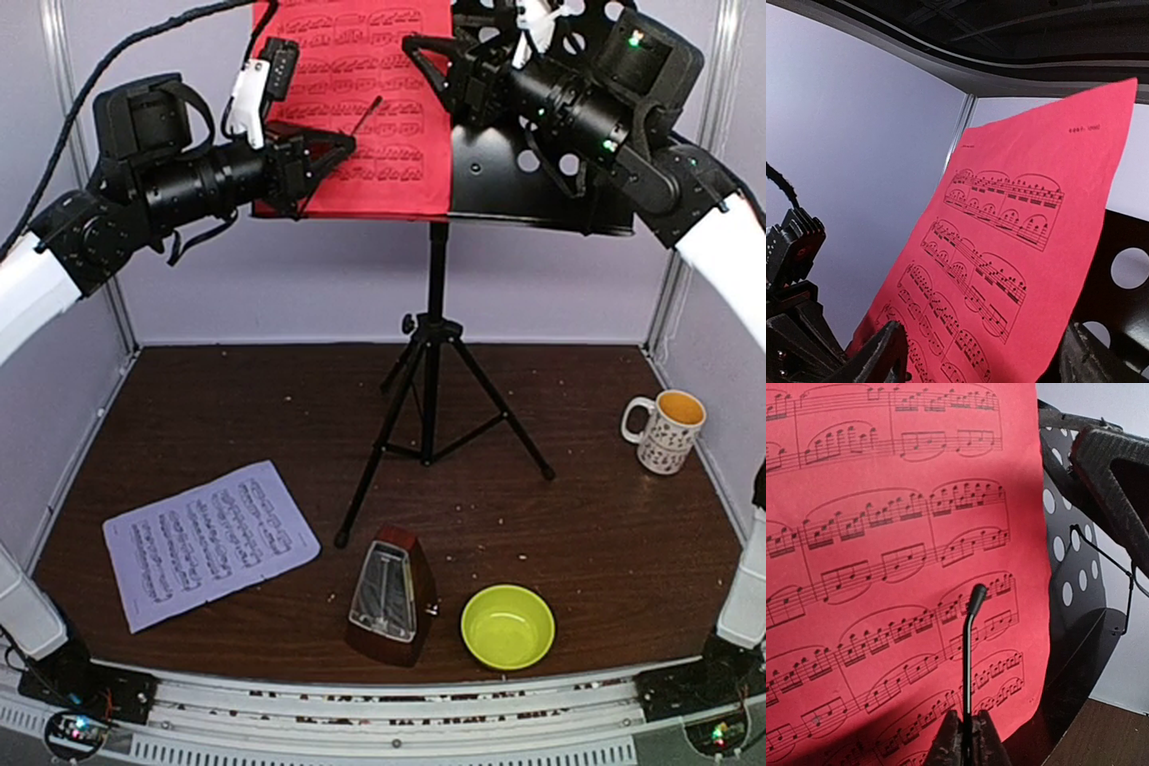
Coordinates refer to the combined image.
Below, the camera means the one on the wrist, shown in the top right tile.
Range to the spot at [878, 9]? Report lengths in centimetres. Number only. 229
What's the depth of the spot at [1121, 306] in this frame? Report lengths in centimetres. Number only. 11
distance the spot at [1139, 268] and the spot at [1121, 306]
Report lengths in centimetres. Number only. 2
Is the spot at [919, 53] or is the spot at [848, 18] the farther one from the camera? spot at [919, 53]
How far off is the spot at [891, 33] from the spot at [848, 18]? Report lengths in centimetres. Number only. 51
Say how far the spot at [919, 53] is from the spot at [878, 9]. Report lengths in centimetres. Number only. 71
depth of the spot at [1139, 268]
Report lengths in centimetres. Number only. 11
